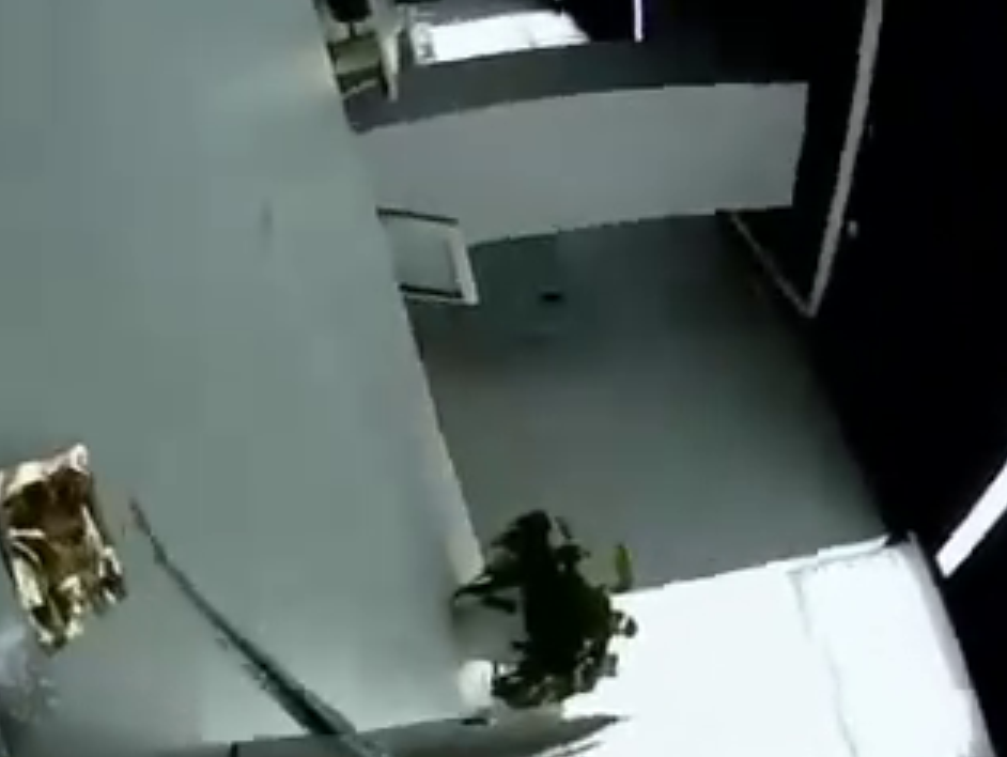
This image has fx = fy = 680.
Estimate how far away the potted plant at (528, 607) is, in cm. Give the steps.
Physical size ≈ 27.0 cm
Endpoints: (476, 581), (611, 648)
Size in pixels = √((611 - 476)² + (648 - 581)²) = 151 px
Depth = focal length · physical size / size in pixels = 680 · 27.0 / 151 = 121.6 cm
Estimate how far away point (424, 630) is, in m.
0.930
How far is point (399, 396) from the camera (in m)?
1.080
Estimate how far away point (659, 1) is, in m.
4.140
